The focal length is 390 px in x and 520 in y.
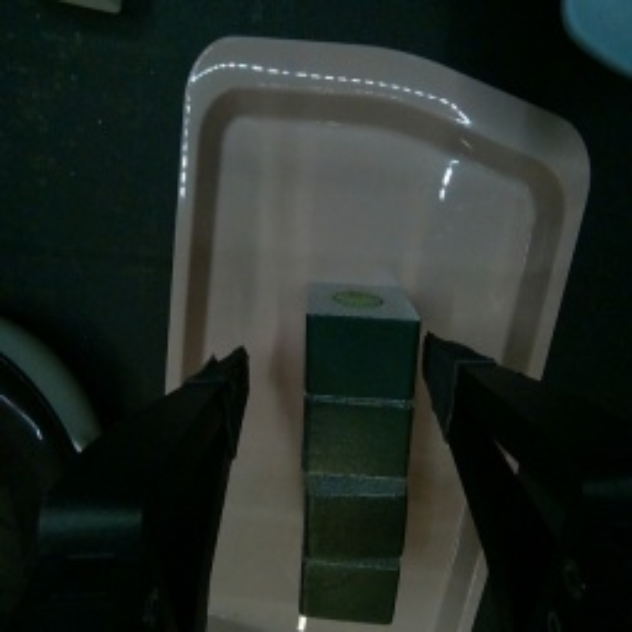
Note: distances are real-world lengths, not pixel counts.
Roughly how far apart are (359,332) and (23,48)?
0.457 ft

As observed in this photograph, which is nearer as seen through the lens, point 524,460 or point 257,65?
point 524,460

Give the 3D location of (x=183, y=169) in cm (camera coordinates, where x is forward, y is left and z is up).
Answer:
(14.0, 4.9, 3.9)

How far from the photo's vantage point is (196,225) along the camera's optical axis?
14.4 centimetres

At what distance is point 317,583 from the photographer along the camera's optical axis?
0.429 feet

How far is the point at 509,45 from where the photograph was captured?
0.439ft

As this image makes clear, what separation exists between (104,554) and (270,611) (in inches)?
5.22

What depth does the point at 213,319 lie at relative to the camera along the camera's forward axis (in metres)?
0.154

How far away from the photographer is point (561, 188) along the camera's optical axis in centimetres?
14.4

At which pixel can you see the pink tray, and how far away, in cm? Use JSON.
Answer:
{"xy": [250, 225], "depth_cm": 14.7}

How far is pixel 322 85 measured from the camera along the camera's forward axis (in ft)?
0.440

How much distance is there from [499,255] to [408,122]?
2.14 inches

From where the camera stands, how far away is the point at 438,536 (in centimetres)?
17.3

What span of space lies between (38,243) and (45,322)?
2.4 cm

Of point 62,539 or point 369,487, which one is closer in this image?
point 62,539

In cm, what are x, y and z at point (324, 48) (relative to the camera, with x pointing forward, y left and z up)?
(13.2, -0.2, 6.8)

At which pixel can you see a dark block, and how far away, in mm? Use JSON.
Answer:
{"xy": [359, 457], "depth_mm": 122}

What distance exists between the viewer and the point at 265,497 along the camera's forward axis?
169 mm

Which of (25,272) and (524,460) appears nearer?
(524,460)
